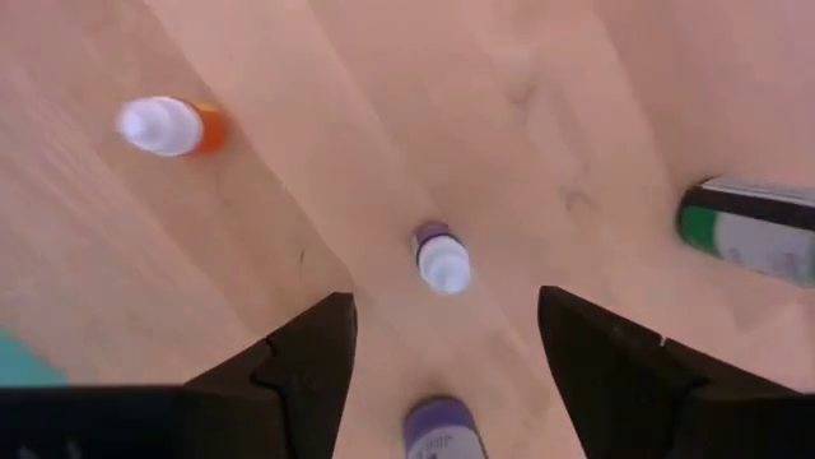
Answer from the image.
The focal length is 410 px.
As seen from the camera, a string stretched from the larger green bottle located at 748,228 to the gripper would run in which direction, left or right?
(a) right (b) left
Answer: b
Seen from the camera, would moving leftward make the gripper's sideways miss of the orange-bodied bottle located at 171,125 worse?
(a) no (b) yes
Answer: a
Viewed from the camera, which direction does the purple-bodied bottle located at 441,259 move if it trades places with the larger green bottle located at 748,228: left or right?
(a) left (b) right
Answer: b
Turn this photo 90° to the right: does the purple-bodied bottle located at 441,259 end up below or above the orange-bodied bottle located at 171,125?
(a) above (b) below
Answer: b
